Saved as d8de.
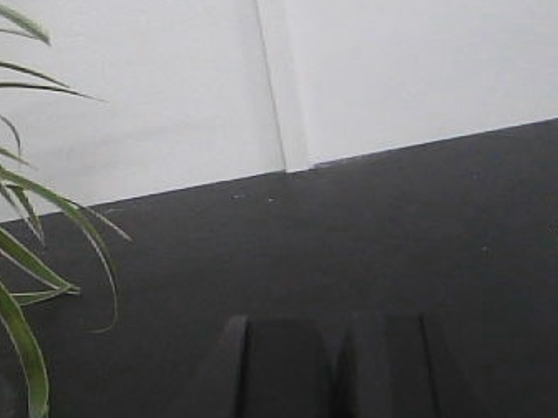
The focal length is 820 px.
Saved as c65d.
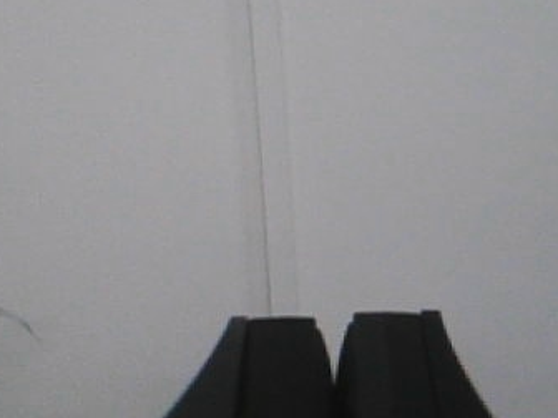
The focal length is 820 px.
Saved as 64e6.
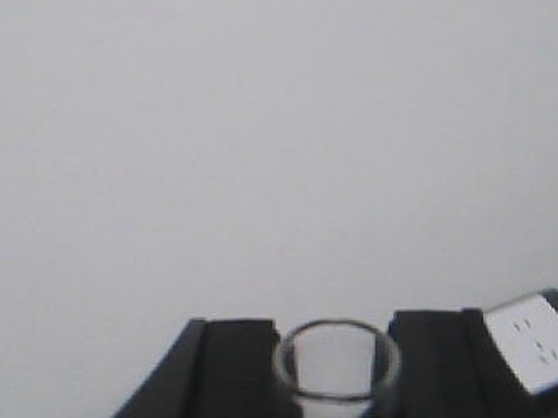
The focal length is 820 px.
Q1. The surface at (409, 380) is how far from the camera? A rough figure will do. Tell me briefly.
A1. Depth: 103 mm.

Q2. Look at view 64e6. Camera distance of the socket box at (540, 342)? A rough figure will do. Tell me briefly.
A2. About 772 mm from the camera.

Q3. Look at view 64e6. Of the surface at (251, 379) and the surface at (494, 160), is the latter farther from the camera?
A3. yep

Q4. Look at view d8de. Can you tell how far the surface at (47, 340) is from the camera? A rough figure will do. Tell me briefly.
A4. Around 581 mm.

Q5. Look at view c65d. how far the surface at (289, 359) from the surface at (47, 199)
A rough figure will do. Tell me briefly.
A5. roughly 676 mm

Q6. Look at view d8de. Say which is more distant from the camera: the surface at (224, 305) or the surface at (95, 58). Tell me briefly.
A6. Farther: the surface at (95, 58)

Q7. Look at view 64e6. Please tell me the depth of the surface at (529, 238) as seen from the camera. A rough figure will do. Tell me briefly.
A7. Depth: 819 mm.

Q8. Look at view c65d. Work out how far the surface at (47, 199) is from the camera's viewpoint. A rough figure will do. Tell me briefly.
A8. Roughly 749 mm from the viewpoint.

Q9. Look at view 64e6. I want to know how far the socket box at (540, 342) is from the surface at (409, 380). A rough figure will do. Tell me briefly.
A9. That's roughly 716 mm.

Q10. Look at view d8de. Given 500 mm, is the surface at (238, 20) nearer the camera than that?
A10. nope

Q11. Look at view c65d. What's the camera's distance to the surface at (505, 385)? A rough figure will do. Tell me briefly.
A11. I'd estimate 832 mm.

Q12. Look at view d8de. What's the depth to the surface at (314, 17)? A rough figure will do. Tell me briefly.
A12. Around 806 mm.

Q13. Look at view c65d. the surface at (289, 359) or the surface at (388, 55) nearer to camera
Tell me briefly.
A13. The surface at (289, 359), I think.

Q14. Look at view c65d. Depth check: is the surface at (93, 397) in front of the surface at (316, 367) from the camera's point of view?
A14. nope

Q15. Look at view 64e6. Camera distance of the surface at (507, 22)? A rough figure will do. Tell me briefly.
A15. That's 764 mm.

